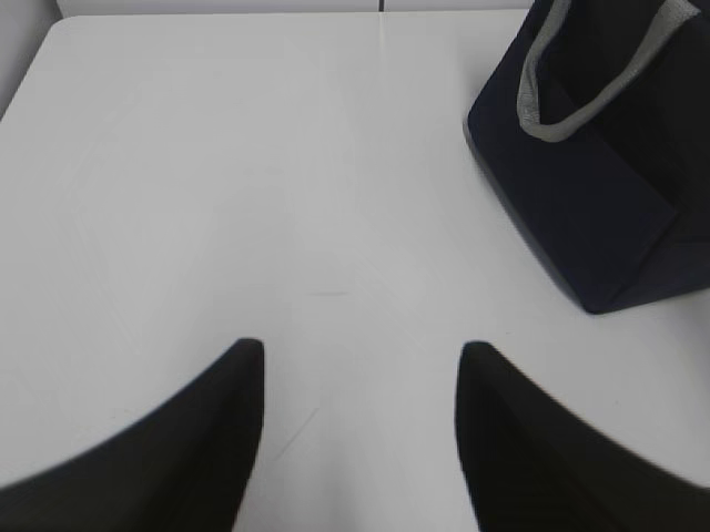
[request] I want to know how far the pale grey strap is from the camera.
[reply] Approximately 15.8 inches.
[request] Estimate the sideways and vertical offset of the pale grey strap from the gripper's line of sight.
[reply] 5.4 inches to the right; 0.2 inches up.
